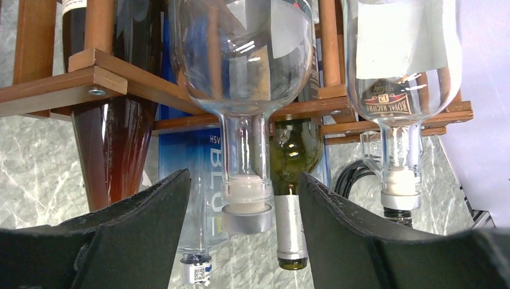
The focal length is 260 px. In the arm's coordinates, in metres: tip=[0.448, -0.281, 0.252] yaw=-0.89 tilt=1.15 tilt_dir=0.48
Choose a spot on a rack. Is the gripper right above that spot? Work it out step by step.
Rack: pixel (101, 76)
Spot straight below the gripper: (236, 178)
Offset right in the picture ≈ -0.077 m
Offset up in the picture ≈ 0.045 m
Picture right, in the arm's axes = (cos(yaw), sin(yaw)) = (cos(-0.89), sin(-0.89)) = (0.629, -0.777)
Picture up, in the arm's axes = (-sin(yaw), cos(yaw)) = (0.777, 0.629)
Move = offset right × picture right + offset up × picture up = -0.077 × (0.629, -0.777) + 0.045 × (0.777, 0.629) = (-0.013, 0.088) m
Target = tip + move = (0.448, -0.281) + (-0.013, 0.088) = (0.435, -0.193) m
Distance to move = √((-0.013)² + 0.088²) = 0.089 m
Lined up (within 0.02 m)? 0.089 ≥ 0.02, so no
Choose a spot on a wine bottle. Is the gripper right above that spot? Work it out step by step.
Wine bottle: pixel (112, 120)
Spot straight below the gripper: (236, 178)
Offset right in the picture ≈ -0.079 m
Offset up in the picture ≈ 0.044 m
Picture right, in the arm's axes = (cos(yaw), sin(yaw)) = (cos(-0.89), sin(-0.89)) = (0.629, -0.777)
Picture up, in the arm's axes = (-sin(yaw), cos(yaw)) = (0.777, 0.629)
Move = offset right × picture right + offset up × picture up = -0.079 × (0.629, -0.777) + 0.044 × (0.777, 0.629) = (-0.016, 0.089) m
Target = tip + move = (0.448, -0.281) + (-0.016, 0.089) = (0.432, -0.192) m
Distance to move = √((-0.016)² + 0.089²) = 0.090 m
Lined up (within 0.02 m)? 0.090 ≥ 0.02, so no
